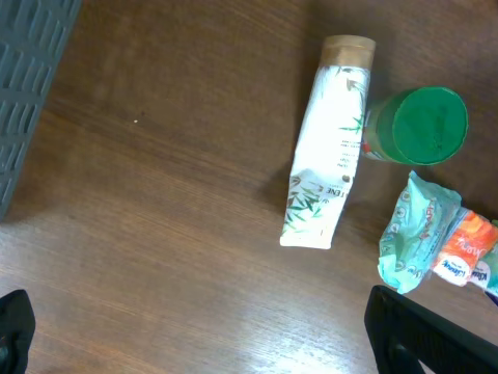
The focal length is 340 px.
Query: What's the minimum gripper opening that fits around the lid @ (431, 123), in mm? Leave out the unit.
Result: 65
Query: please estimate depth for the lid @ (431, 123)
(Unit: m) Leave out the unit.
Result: 0.280
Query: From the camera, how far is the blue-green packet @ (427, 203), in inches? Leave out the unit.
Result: 13.2
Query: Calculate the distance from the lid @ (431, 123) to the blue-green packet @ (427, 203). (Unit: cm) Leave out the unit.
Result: 9.6
